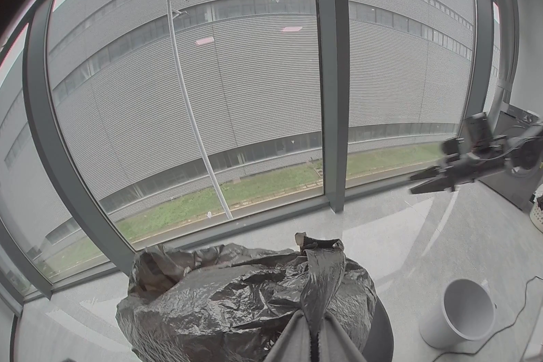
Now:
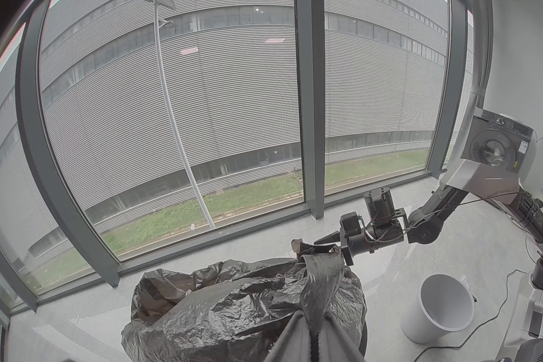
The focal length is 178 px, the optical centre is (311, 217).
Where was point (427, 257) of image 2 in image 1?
[448, 257]
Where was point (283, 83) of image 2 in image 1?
[302, 71]
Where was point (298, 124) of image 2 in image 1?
[319, 112]
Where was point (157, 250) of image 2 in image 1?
[174, 239]
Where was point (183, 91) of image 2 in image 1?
[199, 79]
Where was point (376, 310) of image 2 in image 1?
[393, 309]
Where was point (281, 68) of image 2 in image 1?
[300, 56]
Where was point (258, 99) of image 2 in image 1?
[277, 87]
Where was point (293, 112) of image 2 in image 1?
[315, 100]
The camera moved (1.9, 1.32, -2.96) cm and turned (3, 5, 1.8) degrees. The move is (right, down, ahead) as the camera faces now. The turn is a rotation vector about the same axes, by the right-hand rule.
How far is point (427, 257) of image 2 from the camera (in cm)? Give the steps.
In image 1: (448, 257)
Lens distortion: too large to triangulate
Depth ≈ 84.4 cm
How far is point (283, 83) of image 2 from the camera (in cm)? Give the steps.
In image 1: (302, 71)
Lens distortion: too large to triangulate
Depth ≈ 73.9 cm
